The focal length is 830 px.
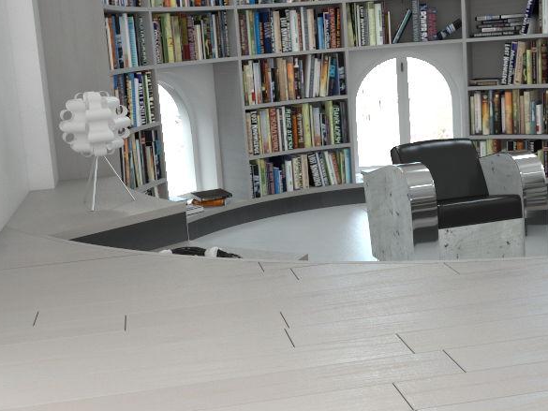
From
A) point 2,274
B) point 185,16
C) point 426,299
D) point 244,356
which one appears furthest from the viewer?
point 185,16

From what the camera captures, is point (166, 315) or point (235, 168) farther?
point (235, 168)

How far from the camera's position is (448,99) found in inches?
1285

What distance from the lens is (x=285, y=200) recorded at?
6655 millimetres

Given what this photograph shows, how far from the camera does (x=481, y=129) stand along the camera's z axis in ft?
21.8

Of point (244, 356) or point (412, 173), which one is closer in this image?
point (244, 356)

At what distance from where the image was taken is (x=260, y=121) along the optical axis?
649 cm

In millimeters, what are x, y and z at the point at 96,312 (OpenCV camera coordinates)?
(-489, 293, 2287)

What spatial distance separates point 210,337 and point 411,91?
31127 millimetres

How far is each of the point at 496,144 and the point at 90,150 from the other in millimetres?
3945

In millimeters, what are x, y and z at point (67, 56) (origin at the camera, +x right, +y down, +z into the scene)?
(-1145, -828, 4592)

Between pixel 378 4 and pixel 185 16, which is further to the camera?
pixel 378 4

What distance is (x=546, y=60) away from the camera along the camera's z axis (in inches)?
248

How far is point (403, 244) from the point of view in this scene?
4.60m

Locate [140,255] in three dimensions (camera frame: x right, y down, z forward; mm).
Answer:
(-460, 171, 2876)

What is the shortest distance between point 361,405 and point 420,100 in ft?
104

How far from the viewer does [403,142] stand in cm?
723

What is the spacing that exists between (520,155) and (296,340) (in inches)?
121

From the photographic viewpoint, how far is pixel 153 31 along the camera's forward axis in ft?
18.4

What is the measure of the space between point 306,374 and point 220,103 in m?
4.93

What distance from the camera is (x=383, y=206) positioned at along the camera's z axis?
4.82 meters

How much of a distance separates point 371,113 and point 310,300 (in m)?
30.3

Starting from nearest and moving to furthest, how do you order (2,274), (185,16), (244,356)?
(244,356) → (2,274) → (185,16)
